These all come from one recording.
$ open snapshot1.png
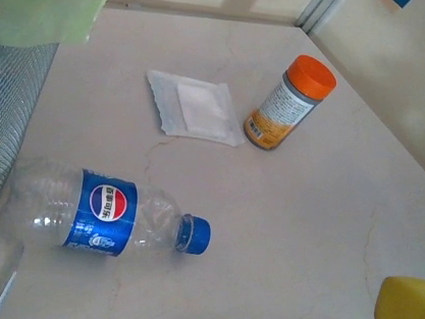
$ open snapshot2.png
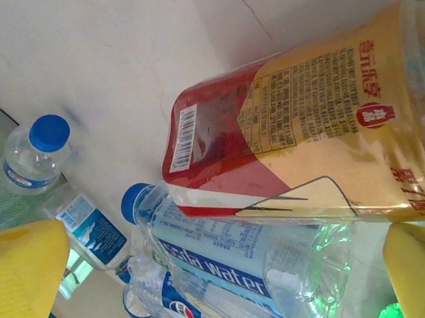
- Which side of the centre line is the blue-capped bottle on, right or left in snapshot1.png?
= left
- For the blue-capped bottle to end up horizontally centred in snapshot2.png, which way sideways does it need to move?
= right
